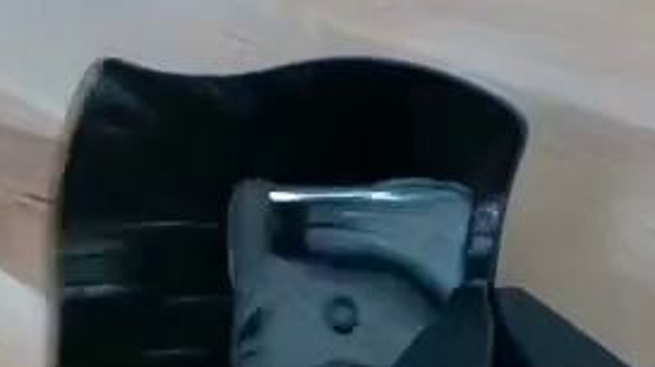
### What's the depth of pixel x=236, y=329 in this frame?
approx. 138 millimetres

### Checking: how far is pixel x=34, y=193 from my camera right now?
approx. 214 millimetres

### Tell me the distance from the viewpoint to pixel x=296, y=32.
approx. 169 millimetres

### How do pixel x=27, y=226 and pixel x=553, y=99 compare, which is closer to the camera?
pixel x=553, y=99

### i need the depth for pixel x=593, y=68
approx. 132 millimetres

